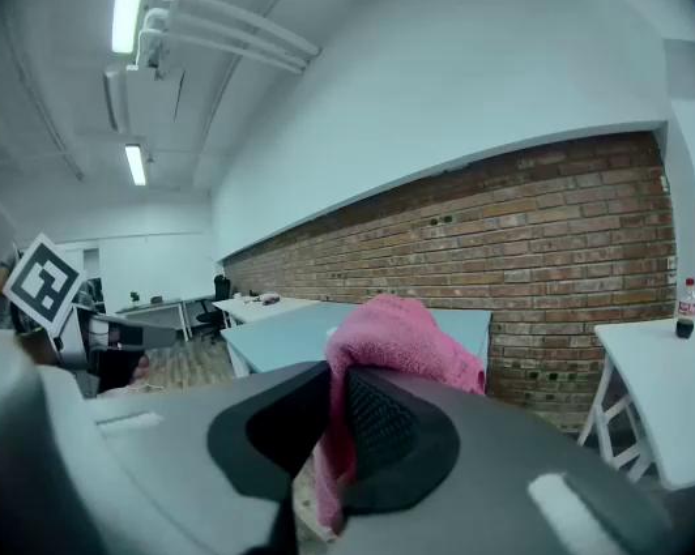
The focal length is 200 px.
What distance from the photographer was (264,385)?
0.07 m

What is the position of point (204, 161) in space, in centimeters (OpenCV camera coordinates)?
(-233.8, -188.9, 248.7)

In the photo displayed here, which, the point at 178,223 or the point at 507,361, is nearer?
the point at 507,361

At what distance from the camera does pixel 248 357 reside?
0.65 m

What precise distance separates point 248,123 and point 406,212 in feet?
7.40

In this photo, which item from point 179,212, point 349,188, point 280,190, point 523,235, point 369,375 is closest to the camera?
point 369,375

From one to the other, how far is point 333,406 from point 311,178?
4.291 ft

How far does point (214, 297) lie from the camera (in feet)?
10.88

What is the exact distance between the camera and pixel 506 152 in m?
0.52

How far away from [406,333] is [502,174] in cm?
85.3

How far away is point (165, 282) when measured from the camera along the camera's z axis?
3022 millimetres

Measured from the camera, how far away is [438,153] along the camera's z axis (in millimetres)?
646

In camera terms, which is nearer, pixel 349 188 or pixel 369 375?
pixel 369 375

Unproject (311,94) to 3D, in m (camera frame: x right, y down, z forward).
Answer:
(-0.239, -1.254, 1.037)

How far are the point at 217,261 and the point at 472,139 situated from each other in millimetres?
4326

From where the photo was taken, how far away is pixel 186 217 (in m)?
3.23

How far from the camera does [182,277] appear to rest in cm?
321.9

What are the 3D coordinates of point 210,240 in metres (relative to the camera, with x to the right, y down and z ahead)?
(-2.839, -0.742, 3.563)

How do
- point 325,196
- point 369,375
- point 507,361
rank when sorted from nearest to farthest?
1. point 369,375
2. point 507,361
3. point 325,196

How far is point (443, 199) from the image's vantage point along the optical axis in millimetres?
781

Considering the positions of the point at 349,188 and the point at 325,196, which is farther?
the point at 325,196

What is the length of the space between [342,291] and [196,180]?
12.682 ft

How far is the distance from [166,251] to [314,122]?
3922mm
